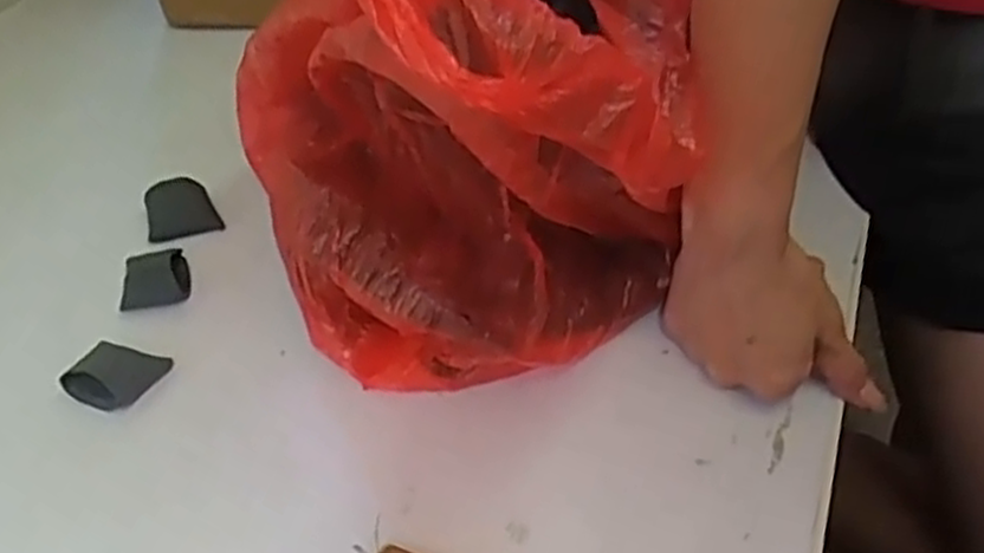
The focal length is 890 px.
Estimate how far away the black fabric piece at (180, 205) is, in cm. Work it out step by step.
Endpoints: (148, 239), (224, 223)
Real size ≈ 4.7 cm
Size in the image = √((224 - 148)² + (239 - 223)²) = 78 px
Distance = focal length × real size / size in the image = 890 × 4.7 / 78 = 53.6 cm
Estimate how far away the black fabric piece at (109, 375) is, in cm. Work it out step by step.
Endpoints: (59, 380), (173, 363)
Real size ≈ 5.9 cm
Size in the image = √((173 - 59)² + (380 - 363)²) = 115 px
Distance = focal length × real size / size in the image = 890 × 5.9 / 115 = 45.7 cm
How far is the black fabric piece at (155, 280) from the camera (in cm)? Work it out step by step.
Endpoints: (123, 281), (190, 281)
Real size ≈ 3.8 cm
Size in the image = 190 - 123 = 67 px
Distance = focal length × real size / size in the image = 890 × 3.8 / 67 = 50.5 cm
